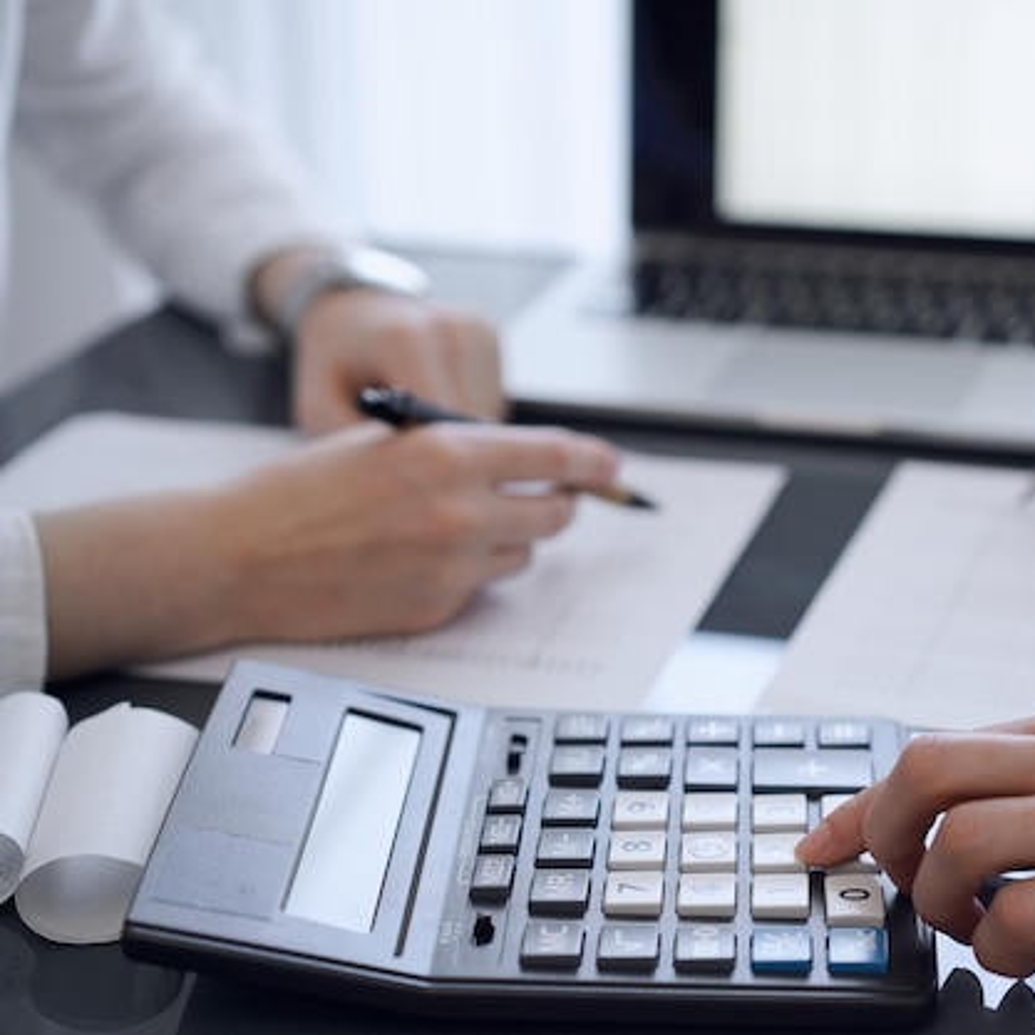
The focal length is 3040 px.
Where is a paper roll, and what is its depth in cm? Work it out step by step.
Pixel: (100, 822)
Edges: (50, 939), (150, 711)
Apparent size = sqrt((150 - 50)^2 + (939 - 711)^2) = 249 px
Real size ≈ 6.8 cm
Distance from the camera = focal length * real size / apparent size = 3040 * 6.8 / 249 = 83.0 cm
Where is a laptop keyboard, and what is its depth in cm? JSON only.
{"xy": [902, 296], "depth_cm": 123.1}
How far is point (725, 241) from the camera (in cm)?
126.3
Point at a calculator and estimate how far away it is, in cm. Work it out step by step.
Pixel: (527, 862)
Edges: (162, 832), (907, 899)
Apparent size = sqrt((907 - 162)^2 + (899 - 832)^2) = 748 px
Real size ≈ 20.1 cm
Distance from the camera = focal length * real size / apparent size = 3040 * 20.1 / 748 = 81.7 cm
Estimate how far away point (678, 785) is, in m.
0.852
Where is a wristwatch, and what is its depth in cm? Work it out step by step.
Pixel: (343, 279)
Edges: (276, 304), (418, 266)
Apparent size = sqrt((418 - 276)^2 + (304 - 266)^2) = 147 px
Real size ≈ 5.6 cm
Distance from the camera = focal length * real size / apparent size = 3040 * 5.6 / 147 = 115.8 cm
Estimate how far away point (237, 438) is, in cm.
112.8
